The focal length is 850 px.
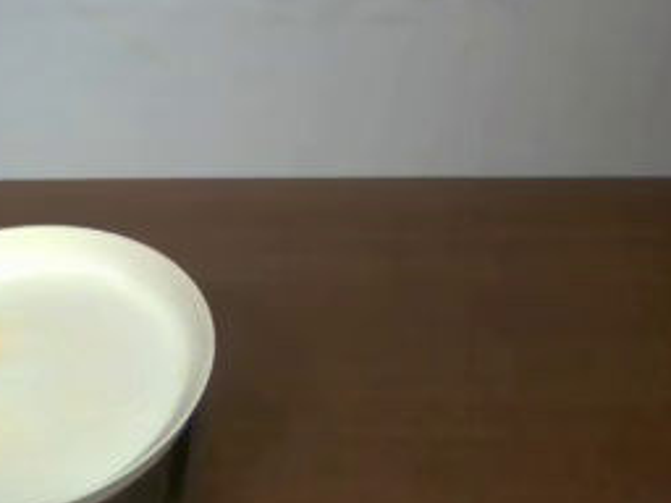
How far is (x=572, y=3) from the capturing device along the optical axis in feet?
1.929

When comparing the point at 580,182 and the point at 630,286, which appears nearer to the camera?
the point at 630,286

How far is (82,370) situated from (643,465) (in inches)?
9.47

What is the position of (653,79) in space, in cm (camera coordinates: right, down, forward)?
(20.5, -11.3, 61.7)

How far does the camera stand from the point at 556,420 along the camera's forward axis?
0.395 meters

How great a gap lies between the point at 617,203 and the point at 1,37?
0.428 metres

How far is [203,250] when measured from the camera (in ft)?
1.714

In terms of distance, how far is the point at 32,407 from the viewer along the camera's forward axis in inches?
14.11

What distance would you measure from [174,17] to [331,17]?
0.343 ft

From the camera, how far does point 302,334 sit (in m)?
0.444

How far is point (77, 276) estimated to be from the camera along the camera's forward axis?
42.8 cm

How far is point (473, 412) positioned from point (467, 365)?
0.123ft

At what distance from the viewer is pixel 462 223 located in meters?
0.567

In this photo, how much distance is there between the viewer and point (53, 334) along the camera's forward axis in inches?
15.61

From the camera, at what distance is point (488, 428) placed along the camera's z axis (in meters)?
0.388

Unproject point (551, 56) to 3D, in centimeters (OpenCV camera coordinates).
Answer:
(13.7, -12.8, 60.3)

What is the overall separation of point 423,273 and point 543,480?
0.562ft

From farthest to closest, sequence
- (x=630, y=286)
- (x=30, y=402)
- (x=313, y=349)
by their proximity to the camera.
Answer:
(x=630, y=286) → (x=313, y=349) → (x=30, y=402)

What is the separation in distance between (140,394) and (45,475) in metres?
0.057

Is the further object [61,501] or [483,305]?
[483,305]

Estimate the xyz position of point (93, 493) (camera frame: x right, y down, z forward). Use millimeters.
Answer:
(-92, 92, 310)

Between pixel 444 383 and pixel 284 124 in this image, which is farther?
pixel 284 124

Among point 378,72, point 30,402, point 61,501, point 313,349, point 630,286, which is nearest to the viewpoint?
point 61,501
